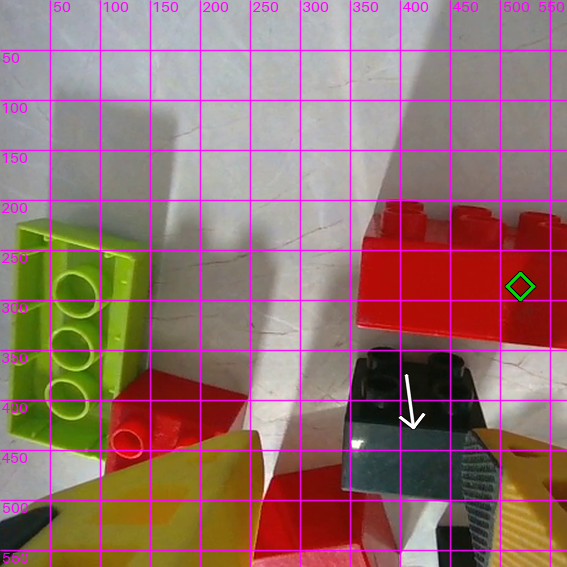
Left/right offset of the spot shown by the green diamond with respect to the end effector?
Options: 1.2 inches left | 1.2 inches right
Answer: 1.2 inches right
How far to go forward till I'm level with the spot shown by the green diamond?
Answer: 0.6 inches
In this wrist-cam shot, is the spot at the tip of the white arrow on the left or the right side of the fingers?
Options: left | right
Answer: right
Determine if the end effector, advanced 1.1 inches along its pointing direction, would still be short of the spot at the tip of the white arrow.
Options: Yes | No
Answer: No
